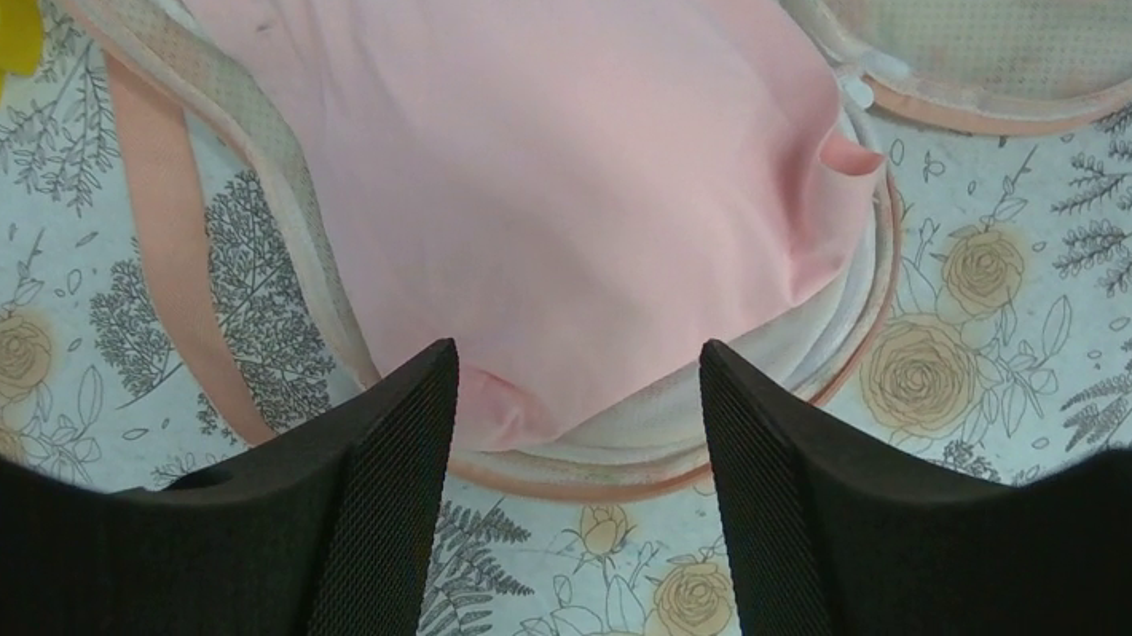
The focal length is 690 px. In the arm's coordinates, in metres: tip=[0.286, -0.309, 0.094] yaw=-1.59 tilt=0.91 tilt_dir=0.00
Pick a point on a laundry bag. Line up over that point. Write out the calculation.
Laundry bag: pixel (510, 78)
Spot straight below the gripper: (586, 333)
Offset right in the image ≈ -0.023 m
Offset up in the image ≈ 0.075 m
Image right, in the arm's axes = (cos(yaw), sin(yaw)) = (cos(-1.59), sin(-1.59)) = (-0.019, -1.000)
Image up, in the arm's axes = (-sin(yaw), cos(yaw)) = (1.000, -0.019)
Move = offset right × image right + offset up × image up = -0.023 × (-0.019, -1.000) + 0.075 × (1.000, -0.019) = (0.075, 0.022) m
New position = tip + move = (0.286, -0.309) + (0.075, 0.022) = (0.361, -0.287) m
Length of the move = √(0.075² + 0.022²) = 0.078 m
Already lined up (within 0.02 m)? 0.078 ≥ 0.02, so no
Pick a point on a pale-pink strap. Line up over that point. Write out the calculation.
Pale-pink strap: pixel (163, 188)
Spot straight below the gripper: (586, 333)
Offset right in the image ≈ -0.145 m
Offset up in the image ≈ 0.045 m
Image right, in the arm's axes = (cos(yaw), sin(yaw)) = (cos(-1.59), sin(-1.59)) = (-0.019, -1.000)
Image up, in the arm's axes = (-sin(yaw), cos(yaw)) = (1.000, -0.019)
Move = offset right × image right + offset up × image up = -0.145 × (-0.019, -1.000) + 0.045 × (1.000, -0.019) = (0.048, 0.144) m
New position = tip + move = (0.286, -0.309) + (0.048, 0.144) = (0.334, -0.165) m
Length of the move = √(0.048² + 0.144²) = 0.152 m
Already lined up (within 0.02 m)? 0.152 ≥ 0.02, so no
